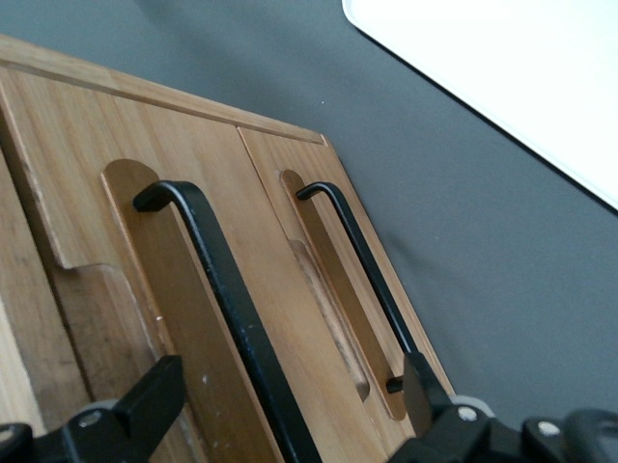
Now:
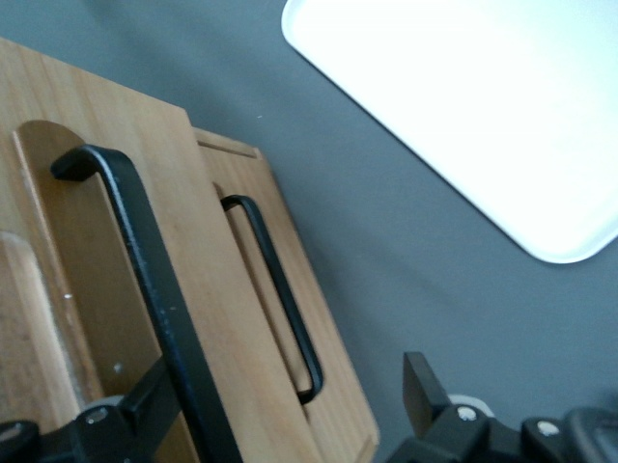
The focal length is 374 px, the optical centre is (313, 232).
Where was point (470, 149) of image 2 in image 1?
[559, 116]
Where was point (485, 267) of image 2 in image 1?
[580, 241]
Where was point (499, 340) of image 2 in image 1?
[600, 318]
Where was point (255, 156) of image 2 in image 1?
[322, 143]
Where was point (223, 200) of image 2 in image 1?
[302, 190]
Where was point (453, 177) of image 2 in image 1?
[539, 147]
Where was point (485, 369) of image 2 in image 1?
[584, 349]
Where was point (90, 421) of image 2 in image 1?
on the gripper
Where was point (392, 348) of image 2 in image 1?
[477, 330]
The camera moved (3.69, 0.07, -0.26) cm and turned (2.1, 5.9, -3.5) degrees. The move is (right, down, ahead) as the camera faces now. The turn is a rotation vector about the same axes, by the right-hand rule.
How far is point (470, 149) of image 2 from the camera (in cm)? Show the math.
Match in image 1: (559, 116)
Lens distortion: small
With the camera's turn undone = (559, 116) rotated by (-2.1, -5.9, 3.5) degrees = (511, 150)
Shift in x = 511 - 470 = 41 px
Pixels from centre = 511 - 313 = 198 px
Depth = (focal length × move right - pixels from centre × move ahead) / shift = (374 × 3.69 - 198 × (-0.26)) / 41 = (1380.06 - (-51.48)) / 41 = 1431.54 / 41 = 34.9 cm
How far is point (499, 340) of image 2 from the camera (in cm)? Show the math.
Match in image 1: (600, 318)
Lens distortion: small
With the camera's turn undone = (600, 318) rotated by (-2.1, -5.9, 3.5) degrees = (540, 341)
Shift in x = 540 - 499 = 41 px
Pixels from centre = 540 - 313 = 227 px
Depth = (focal length × move right - pixels from centre × move ahead) / shift = (374 × 3.69 - 227 × (-0.26)) / 41 = (1380.06 - (-59.02)) / 41 = 1439.08 / 41 = 35.1 cm
